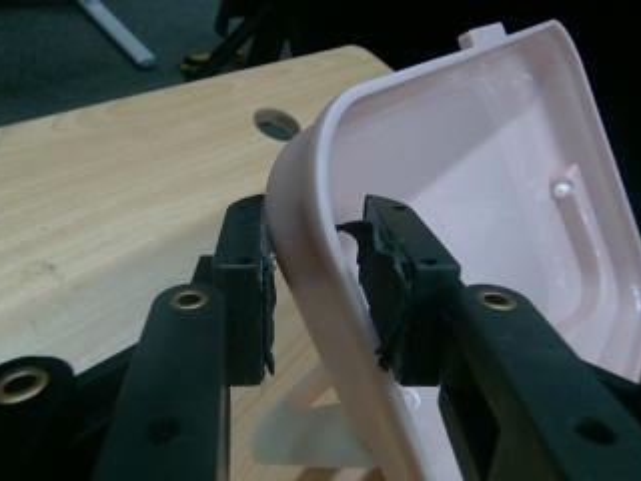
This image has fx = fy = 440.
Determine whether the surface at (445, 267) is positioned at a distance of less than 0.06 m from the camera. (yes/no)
No
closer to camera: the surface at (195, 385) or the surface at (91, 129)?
surface at (195, 385)
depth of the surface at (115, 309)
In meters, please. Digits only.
0.260
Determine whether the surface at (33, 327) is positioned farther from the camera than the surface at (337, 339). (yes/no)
Yes
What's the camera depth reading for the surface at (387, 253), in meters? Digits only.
0.093
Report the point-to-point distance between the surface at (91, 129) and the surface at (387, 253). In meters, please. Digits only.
0.330
